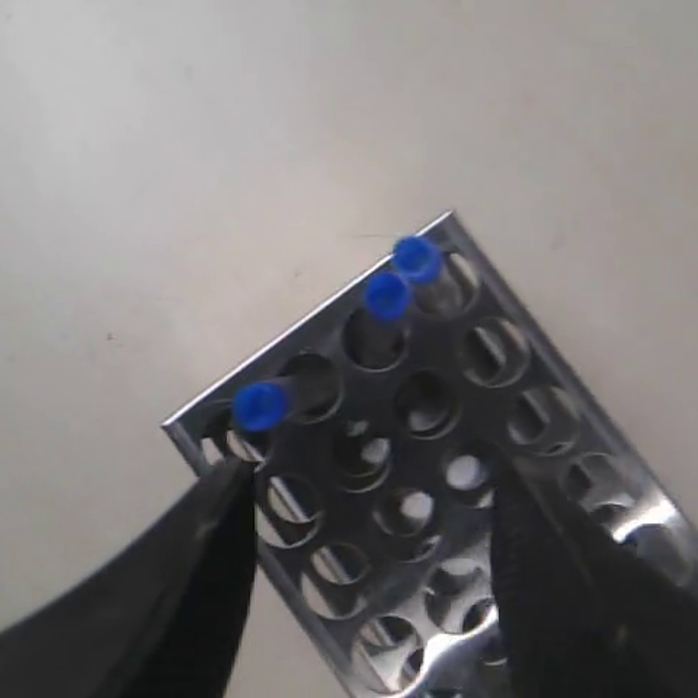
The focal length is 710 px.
Where's the blue cap at (259, 403) relative to the claw, left or right?
left
What is the depth gap between the gripper fingertips and the blue cap at (259, 403), along the approach direction only?
~2.6 in
